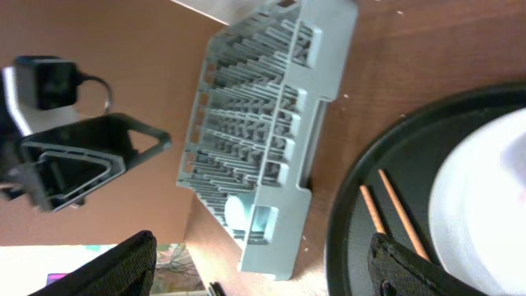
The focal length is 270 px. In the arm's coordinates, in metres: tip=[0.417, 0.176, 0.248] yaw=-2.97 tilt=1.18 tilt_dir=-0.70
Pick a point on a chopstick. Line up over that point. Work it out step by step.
Chopstick: pixel (409, 229)
Where the gripper would land: (516, 249)
Gap right in the picture ≈ -0.086 m
Gap up in the picture ≈ 0.020 m
Picture right, in the arm's axes = (cos(yaw), sin(yaw)) = (cos(-2.97), sin(-2.97)) = (-0.985, -0.171)
Picture up, in the arm's axes = (-sin(yaw), cos(yaw)) = (0.171, -0.985)
Move = gap right × picture right + gap up × picture up = -0.086 × (-0.985, -0.171) + 0.020 × (0.171, -0.985) = (0.088, -0.005) m
New position = tip + move = (0.417, 0.176) + (0.088, -0.005) = (0.505, 0.171) m
Length of the move = √(0.088² + (-0.005)²) = 0.088 m
Lined up already (within 0.02 m)? 0.088 ≥ 0.02, so no
